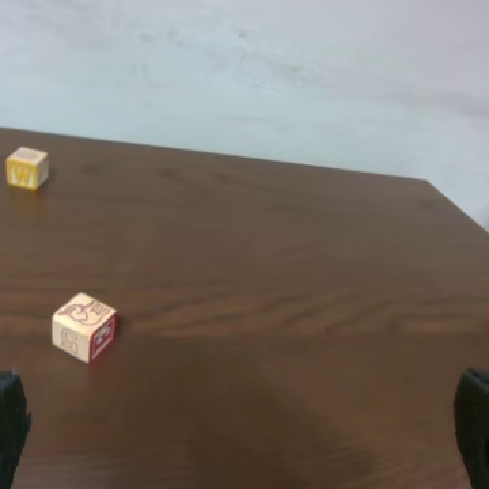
Is the block at 84,318 positioned less than 21 in from the arm's fingertips? -> yes
